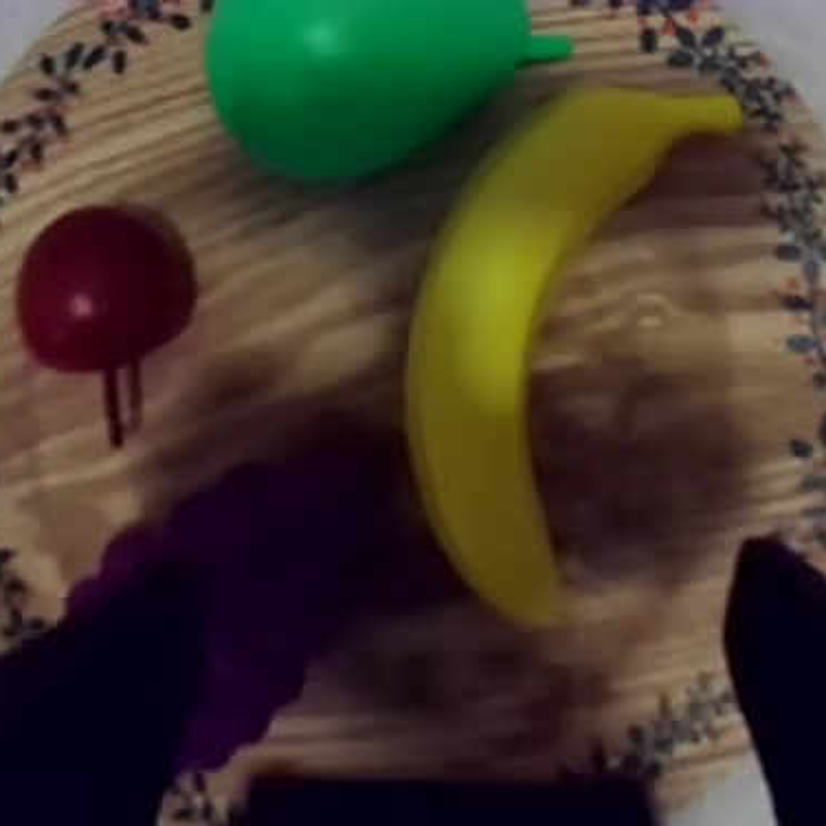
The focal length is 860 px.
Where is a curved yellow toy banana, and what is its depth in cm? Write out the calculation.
Position in the image: (567, 168)
Edges: (450, 556), (623, 91)
Size in the image = √((623 − 450)² + (556 − 91)²) = 496 px
True size ≈ 12.5 cm
Distance from the camera = focal length × true size ÷ size in the image = 860 × 12.5 ÷ 496 = 21.7 cm
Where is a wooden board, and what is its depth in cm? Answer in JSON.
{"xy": [712, 403], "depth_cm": 22.9}
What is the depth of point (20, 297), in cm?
19.4
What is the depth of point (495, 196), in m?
0.196
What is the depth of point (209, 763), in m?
0.211
